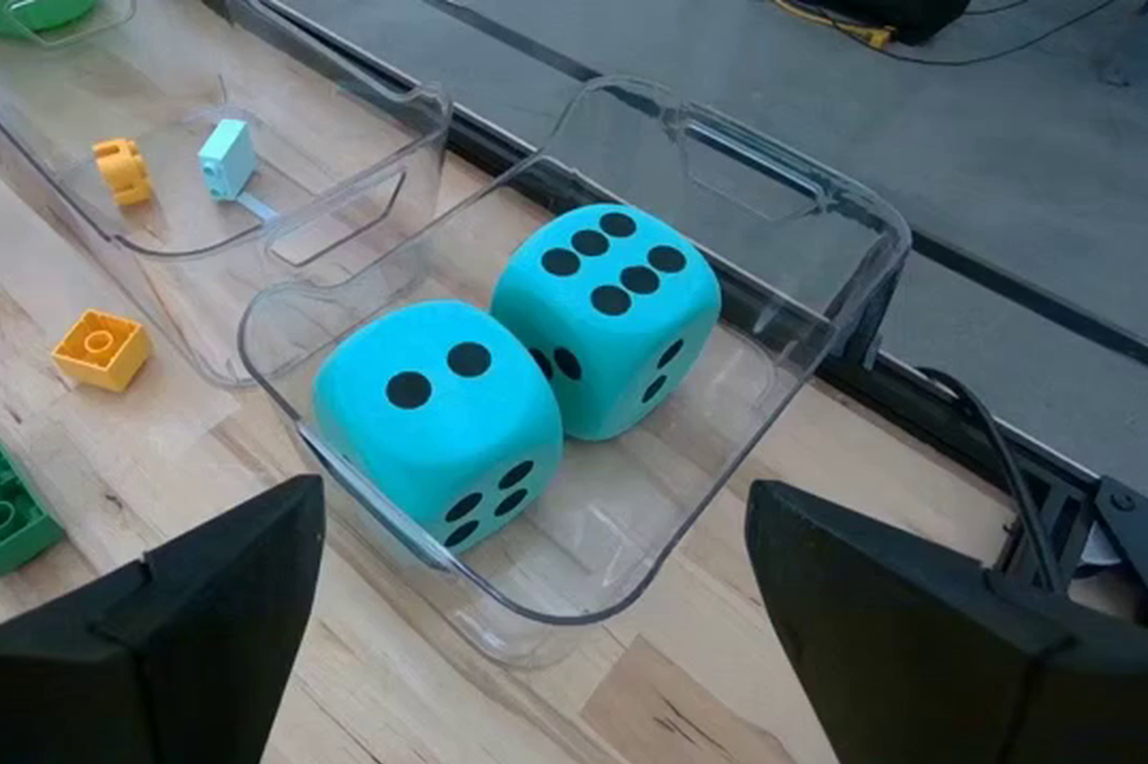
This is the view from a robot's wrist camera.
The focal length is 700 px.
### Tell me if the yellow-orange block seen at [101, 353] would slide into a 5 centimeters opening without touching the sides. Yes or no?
yes

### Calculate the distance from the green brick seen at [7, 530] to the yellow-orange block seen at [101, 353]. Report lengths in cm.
9.6

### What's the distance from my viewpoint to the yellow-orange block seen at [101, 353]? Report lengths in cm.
34.7

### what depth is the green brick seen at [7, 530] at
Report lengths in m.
0.291

